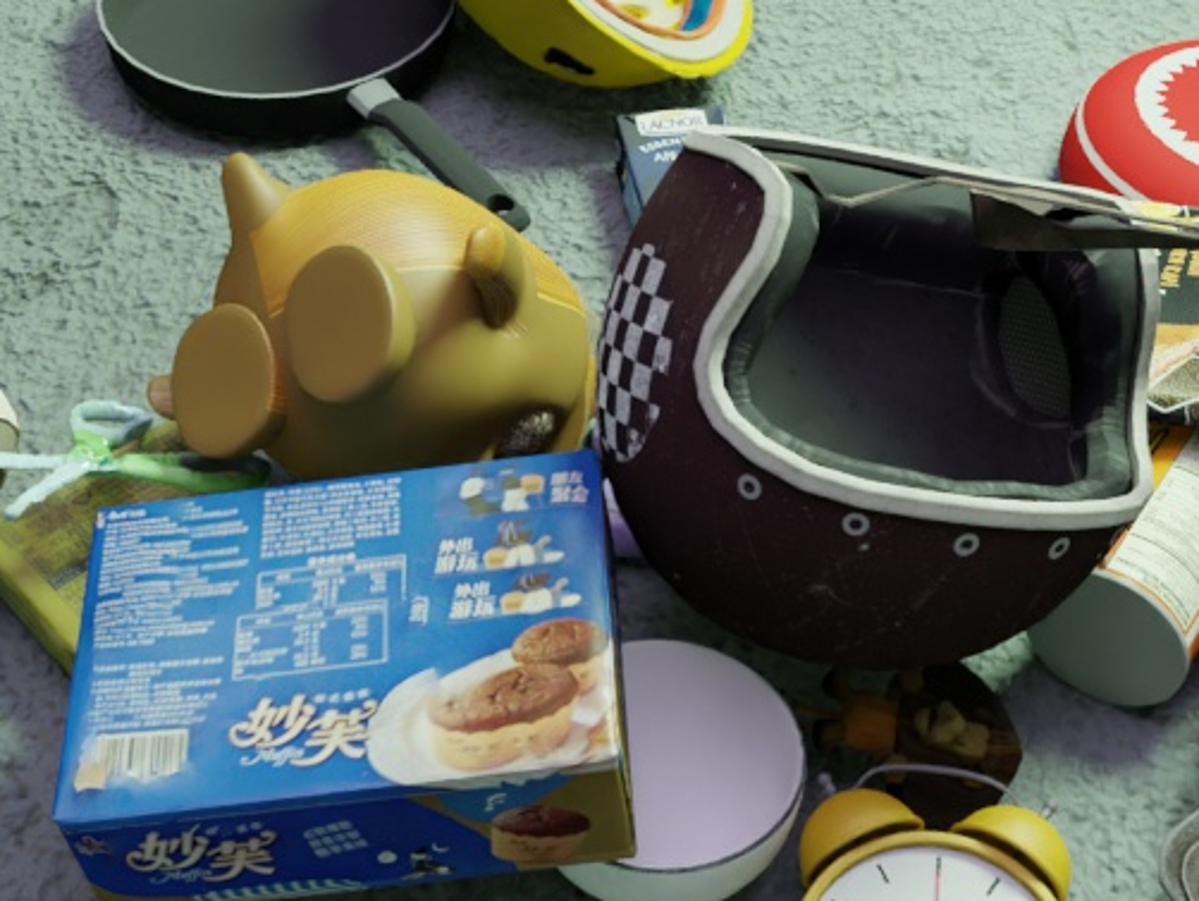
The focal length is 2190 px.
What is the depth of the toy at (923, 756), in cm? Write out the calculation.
Edges: (807, 748), (1023, 749)
Actual span: about 8.9 cm
Span in the image = sqrt((1023 - 807)^2 + (749 - 748)^2) = 216 px
Distance from the camera = focal length * actual span / span in the image = 2190 * 8.9 / 216 = 90.2 cm
